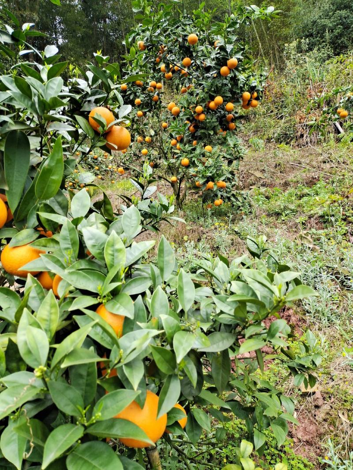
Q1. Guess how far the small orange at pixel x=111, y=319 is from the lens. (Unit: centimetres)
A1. 46.3

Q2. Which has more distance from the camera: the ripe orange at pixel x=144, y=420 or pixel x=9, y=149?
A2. pixel x=9, y=149

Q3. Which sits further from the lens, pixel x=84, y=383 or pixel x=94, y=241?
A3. pixel x=94, y=241

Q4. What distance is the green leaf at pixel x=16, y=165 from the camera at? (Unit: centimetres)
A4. 55.6

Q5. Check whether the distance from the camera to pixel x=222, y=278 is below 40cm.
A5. No

